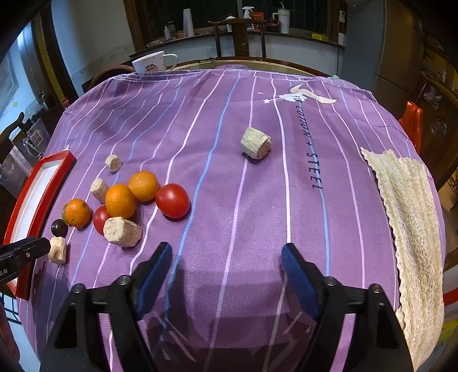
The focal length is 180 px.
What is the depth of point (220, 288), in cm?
12.6
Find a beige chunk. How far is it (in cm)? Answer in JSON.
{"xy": [121, 231], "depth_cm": 13.0}
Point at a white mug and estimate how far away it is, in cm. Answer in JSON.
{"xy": [153, 62], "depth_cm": 35.6}
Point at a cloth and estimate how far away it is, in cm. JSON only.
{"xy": [226, 310], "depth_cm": 11.6}
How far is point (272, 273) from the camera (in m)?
0.130
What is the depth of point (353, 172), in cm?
17.8
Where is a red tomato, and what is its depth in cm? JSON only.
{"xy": [172, 199], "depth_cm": 15.3}
